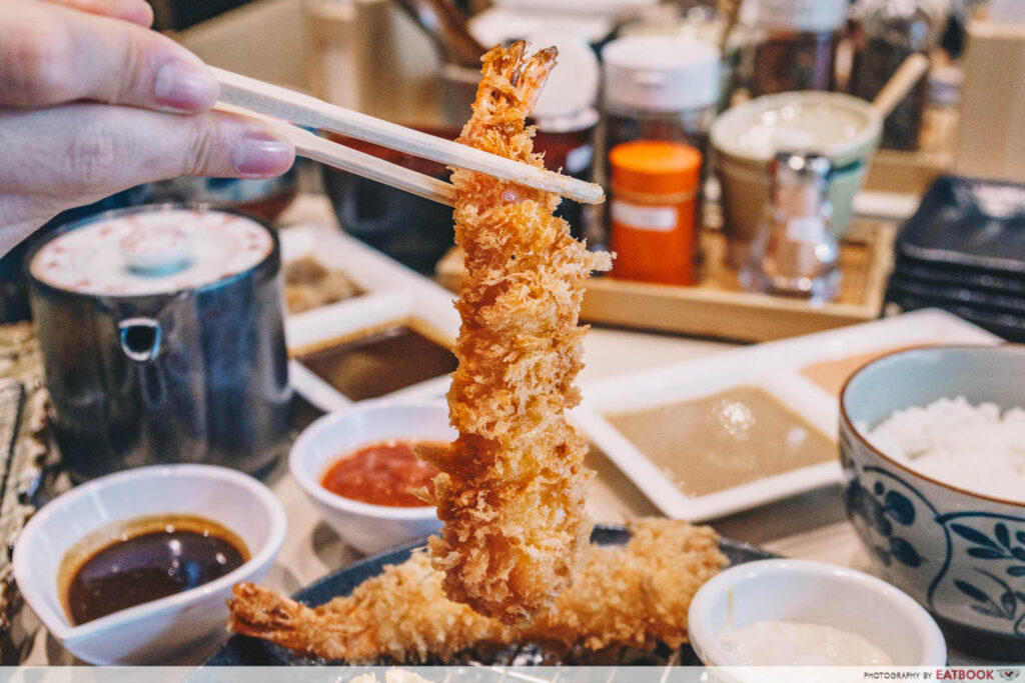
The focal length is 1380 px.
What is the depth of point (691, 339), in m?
0.646
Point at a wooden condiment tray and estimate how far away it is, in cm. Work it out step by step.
Location: (729, 298)
Edge pixels: (445, 286), (886, 283)
Size in pixels = sqrt((886 - 445)**2 + (286 - 283)**2) = 441 px
Physical size ~ 20.5 cm
Depth = focal length * physical size / size in pixels = 1380 * 20.5 / 441 = 64.1 cm
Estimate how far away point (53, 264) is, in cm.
47.7
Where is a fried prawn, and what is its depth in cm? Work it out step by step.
Location: (513, 370)
Edge pixels: (513, 620), (521, 42)
Size in pixels = sqrt((521 - 513)**2 + (620 - 42)**2) = 578 px
Physical size ~ 15.6 cm
Depth = focal length * physical size / size in pixels = 1380 * 15.6 / 578 = 37.2 cm
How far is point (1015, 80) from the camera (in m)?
0.696
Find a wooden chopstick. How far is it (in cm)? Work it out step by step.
Location: (391, 135)
Edge pixels: (213, 74), (604, 200)
Size in pixels = sqrt((604 - 213)**2 + (200 - 74)**2) = 411 px
Physical size ~ 10.1 cm
Depth = focal length * physical size / size in pixels = 1380 * 10.1 / 411 = 33.9 cm
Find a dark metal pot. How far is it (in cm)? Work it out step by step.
Location: (167, 366)
Edge pixels: (44, 361), (286, 370)
Size in pixels = sqrt((286 - 44)**2 + (370 - 361)**2) = 242 px
Physical size ~ 8.3 cm
Depth = focal length * physical size / size in pixels = 1380 * 8.3 / 242 = 47.3 cm
